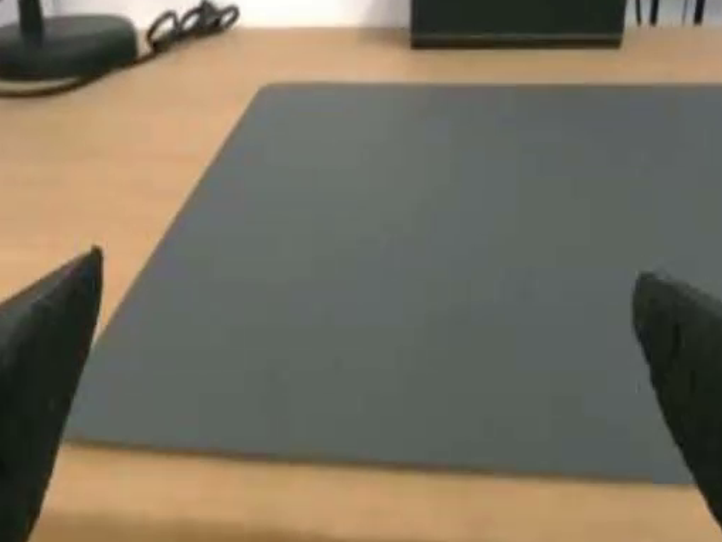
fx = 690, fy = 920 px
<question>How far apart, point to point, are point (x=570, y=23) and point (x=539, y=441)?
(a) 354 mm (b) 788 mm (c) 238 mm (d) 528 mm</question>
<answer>d</answer>
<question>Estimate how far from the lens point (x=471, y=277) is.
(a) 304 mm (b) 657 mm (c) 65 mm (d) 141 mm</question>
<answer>a</answer>
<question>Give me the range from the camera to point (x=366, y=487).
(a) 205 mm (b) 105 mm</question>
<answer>a</answer>
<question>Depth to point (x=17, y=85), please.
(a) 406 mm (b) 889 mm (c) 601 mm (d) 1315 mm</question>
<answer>c</answer>
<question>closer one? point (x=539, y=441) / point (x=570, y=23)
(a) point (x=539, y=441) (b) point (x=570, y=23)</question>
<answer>a</answer>
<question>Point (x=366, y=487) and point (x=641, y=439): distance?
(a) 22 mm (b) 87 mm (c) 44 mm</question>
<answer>b</answer>
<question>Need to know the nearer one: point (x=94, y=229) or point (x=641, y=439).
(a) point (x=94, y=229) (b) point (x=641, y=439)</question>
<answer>b</answer>
